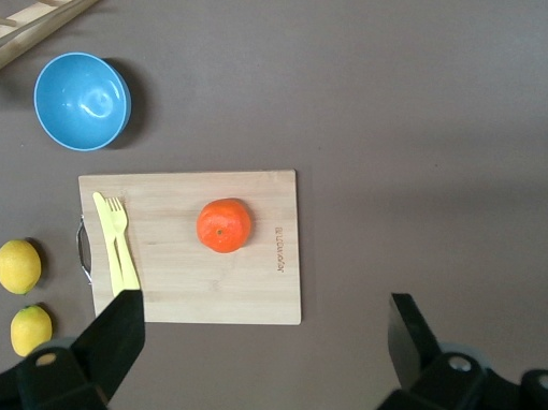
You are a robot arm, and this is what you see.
Prompt: Width of the orange please. Round it.
Response: 3 in

